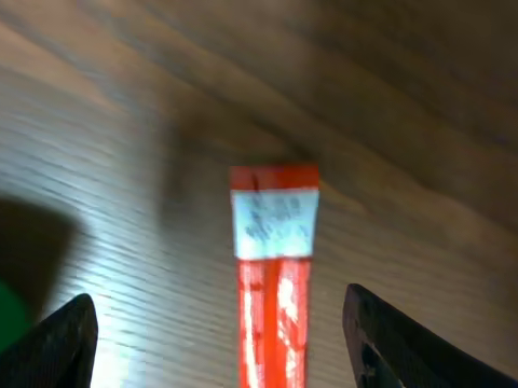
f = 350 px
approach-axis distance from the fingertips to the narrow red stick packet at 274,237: 41 millimetres
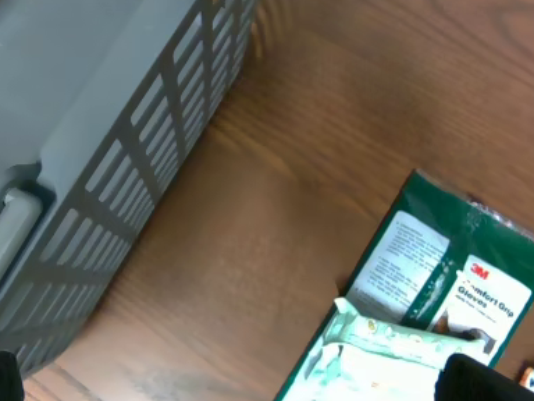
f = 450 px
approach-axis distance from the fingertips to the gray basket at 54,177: 60 millimetres
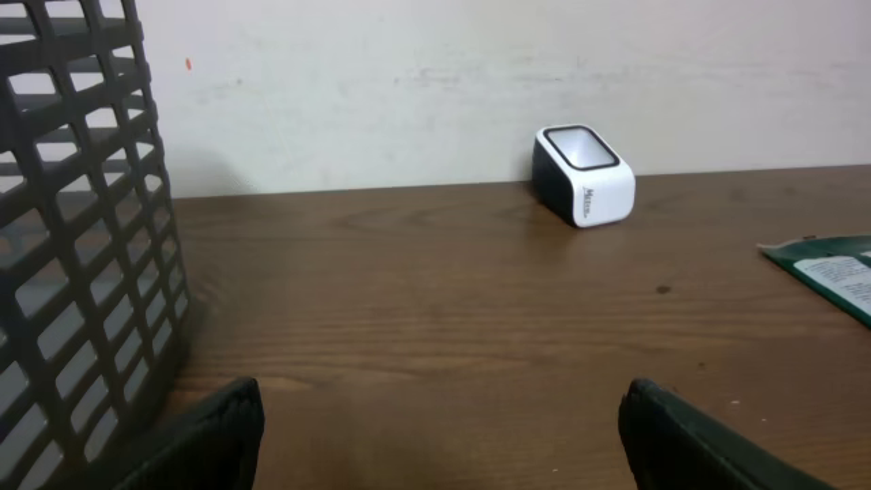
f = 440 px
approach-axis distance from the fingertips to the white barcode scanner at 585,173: 410 millimetres
